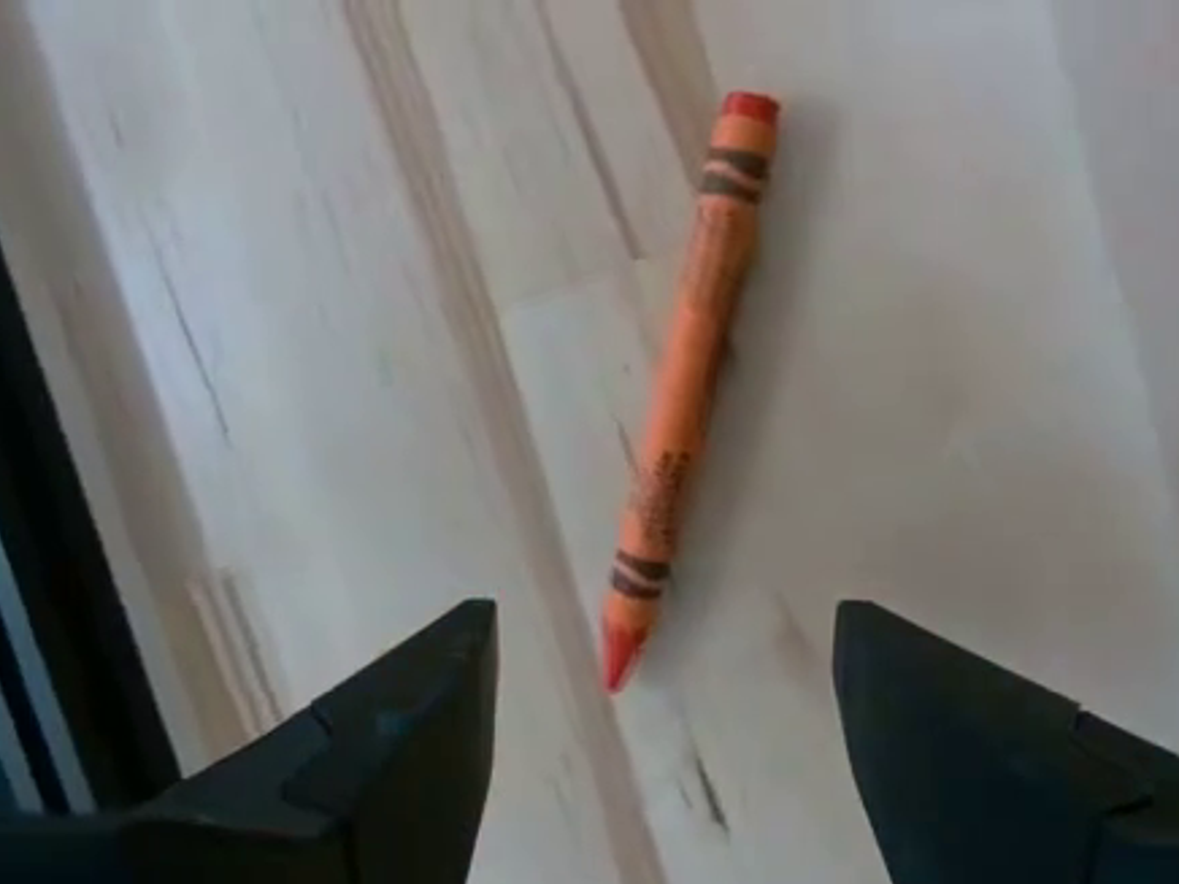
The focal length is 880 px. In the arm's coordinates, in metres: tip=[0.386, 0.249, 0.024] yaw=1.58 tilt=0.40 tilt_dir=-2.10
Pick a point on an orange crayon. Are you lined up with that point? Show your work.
Orange crayon: at (744, 133)
Going straight down, the gripper lands at: (721, 597)
Error right in the image: about 0.004 m
Error up in the image: about 0.064 m
Image right, in the arm's axes = (cos(yaw), sin(yaw)) = (cos(1.58), sin(1.58)) = (-0.009, 1.000)
Image up, in the arm's axes = (-sin(yaw), cos(yaw)) = (-1.000, -0.009)
Move = error right * image right + error up * image up = 0.004 * (-0.009, 1.000) + 0.064 * (-1.000, -0.009) = (-0.064, 0.003) m
Target = tip + move = (0.386, 0.249) + (-0.064, 0.003) = (0.322, 0.252) m
Length of the move = sqrt((-0.064)^2 + 0.003^2) = 0.064 m
Lined up (within 0.02 m)? 0.064 >= 0.02, so no
